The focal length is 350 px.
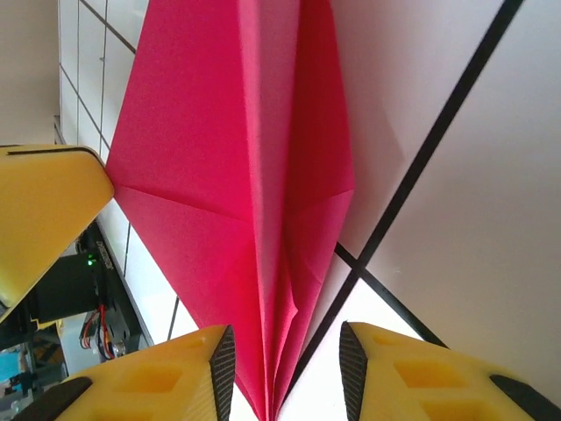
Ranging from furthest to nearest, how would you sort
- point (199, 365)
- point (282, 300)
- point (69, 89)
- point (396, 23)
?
point (69, 89)
point (282, 300)
point (396, 23)
point (199, 365)

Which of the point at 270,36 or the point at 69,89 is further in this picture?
the point at 69,89

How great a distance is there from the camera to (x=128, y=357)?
0.236 ft

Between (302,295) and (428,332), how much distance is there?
0.043 metres

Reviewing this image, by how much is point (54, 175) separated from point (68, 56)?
425 millimetres

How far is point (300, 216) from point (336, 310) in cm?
3.6

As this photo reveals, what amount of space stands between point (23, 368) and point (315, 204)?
153.04 inches

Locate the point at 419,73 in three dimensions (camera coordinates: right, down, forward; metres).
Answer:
(0.036, -0.037, 0.090)

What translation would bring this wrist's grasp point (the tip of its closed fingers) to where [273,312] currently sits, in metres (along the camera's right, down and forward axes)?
(-0.005, 0.001, 0.032)

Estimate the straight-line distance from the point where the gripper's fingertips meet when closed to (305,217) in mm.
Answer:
41

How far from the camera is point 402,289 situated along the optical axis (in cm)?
10.1

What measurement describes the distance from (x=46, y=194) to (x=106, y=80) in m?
0.264

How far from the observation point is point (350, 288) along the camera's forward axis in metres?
0.116

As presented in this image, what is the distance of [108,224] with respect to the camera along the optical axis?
1.176 feet

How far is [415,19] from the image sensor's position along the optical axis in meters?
0.089

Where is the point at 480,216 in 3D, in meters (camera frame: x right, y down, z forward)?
(0.048, 0.000, 0.082)

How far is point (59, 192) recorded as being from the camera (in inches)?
3.56

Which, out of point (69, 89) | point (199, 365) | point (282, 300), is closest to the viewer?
point (199, 365)

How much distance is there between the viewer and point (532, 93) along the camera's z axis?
0.072 meters

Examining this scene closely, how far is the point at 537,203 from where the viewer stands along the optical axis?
7.3cm

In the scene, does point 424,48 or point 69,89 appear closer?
point 424,48

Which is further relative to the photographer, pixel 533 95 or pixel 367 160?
pixel 367 160

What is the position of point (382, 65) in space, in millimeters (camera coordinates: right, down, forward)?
(29, -42, 98)

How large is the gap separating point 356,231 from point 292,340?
0.161 feet

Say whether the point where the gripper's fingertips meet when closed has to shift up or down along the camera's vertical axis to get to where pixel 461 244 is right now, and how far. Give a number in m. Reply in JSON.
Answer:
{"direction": "up", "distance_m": 0.027}

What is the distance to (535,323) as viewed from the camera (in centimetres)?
7.6

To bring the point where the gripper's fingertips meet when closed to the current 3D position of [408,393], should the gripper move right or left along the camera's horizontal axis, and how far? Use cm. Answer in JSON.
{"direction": "right", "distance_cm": 2.0}
